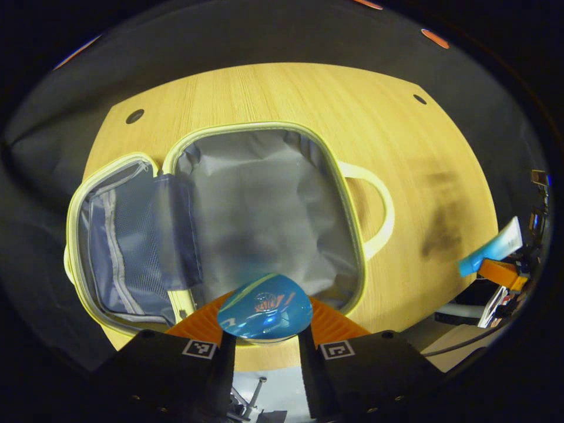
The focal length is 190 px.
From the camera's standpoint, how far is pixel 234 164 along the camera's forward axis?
288 millimetres

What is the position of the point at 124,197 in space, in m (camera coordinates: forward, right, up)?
(0.227, -0.257, 0.028)

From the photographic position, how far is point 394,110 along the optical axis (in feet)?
1.23

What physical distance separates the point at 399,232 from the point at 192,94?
55.9 centimetres

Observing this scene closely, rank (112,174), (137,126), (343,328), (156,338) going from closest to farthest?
(156,338)
(343,328)
(112,174)
(137,126)

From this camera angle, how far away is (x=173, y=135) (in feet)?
0.98

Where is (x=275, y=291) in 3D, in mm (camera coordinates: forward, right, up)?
(98, -3, -51)

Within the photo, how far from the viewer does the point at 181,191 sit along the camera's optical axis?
0.23 meters

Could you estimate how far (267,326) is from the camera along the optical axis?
0.273ft

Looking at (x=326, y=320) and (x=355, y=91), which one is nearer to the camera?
(x=326, y=320)

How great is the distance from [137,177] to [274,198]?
0.23 m

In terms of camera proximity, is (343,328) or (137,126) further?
(137,126)

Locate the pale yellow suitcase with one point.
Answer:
(362, 235)

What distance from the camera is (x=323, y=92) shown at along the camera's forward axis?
356 mm

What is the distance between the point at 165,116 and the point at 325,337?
482mm

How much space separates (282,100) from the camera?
339 millimetres

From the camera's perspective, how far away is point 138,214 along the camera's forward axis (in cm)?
22.5

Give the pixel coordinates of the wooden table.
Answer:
(420, 147)

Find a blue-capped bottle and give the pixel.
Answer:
(265, 306)

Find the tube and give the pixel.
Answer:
(491, 250)

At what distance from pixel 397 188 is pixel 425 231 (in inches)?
4.87
